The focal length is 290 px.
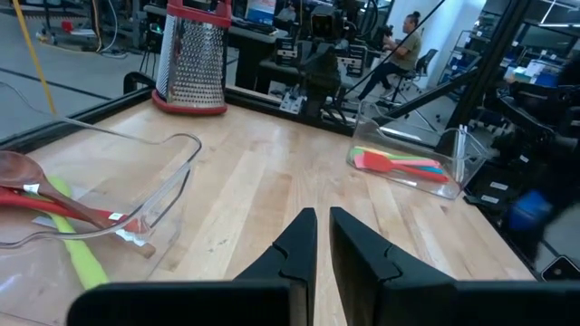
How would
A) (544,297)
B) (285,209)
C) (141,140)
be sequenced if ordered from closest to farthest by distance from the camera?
(544,297)
(285,209)
(141,140)

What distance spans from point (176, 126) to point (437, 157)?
0.56 m

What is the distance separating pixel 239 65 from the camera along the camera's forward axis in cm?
106.9

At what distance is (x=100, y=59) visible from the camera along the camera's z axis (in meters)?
3.69

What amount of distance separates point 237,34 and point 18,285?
37.62 inches

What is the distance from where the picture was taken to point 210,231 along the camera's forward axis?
340 mm

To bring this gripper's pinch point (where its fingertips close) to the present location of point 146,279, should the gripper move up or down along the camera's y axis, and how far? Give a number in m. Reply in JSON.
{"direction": "down", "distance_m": 0.084}

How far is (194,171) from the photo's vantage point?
440 millimetres

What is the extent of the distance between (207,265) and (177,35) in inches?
17.58

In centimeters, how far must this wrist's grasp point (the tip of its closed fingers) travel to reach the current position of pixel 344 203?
36.7

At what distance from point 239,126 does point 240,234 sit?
33.8 cm

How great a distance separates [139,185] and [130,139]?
134mm

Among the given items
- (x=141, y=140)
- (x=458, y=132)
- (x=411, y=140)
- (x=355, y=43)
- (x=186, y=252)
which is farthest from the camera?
(x=411, y=140)

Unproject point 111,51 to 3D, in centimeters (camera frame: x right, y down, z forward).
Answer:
(-257.3, -163.8, 413.9)

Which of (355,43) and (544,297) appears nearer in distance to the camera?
(544,297)

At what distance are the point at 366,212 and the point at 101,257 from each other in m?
0.35

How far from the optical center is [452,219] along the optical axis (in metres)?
0.51

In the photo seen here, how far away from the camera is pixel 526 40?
4942mm

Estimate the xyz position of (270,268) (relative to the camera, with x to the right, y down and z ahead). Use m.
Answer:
(-0.005, 0.022, 0.063)

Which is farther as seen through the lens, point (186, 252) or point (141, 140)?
point (141, 140)

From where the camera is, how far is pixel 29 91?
2463mm

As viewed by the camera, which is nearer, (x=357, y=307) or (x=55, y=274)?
(x=357, y=307)

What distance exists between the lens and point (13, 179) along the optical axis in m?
0.29

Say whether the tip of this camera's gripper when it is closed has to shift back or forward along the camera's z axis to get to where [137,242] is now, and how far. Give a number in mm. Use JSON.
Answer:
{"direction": "forward", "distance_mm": 156}

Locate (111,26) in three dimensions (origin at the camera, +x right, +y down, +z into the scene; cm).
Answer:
(-261.0, -200.6, 417.5)

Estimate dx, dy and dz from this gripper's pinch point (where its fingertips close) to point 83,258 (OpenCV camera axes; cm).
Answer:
(-19.3, 6.2, 14.5)

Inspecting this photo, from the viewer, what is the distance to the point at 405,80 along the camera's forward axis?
4.96m
